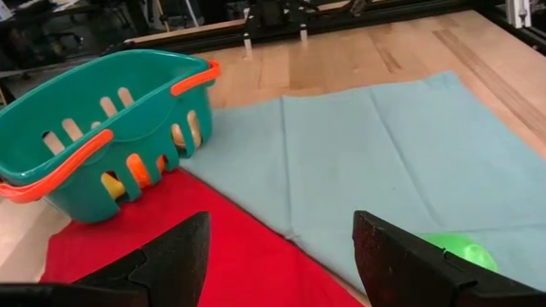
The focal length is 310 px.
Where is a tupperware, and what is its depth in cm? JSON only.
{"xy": [91, 133], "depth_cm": 24.3}
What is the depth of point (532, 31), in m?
0.440
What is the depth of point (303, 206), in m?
0.274
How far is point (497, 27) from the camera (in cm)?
47.4
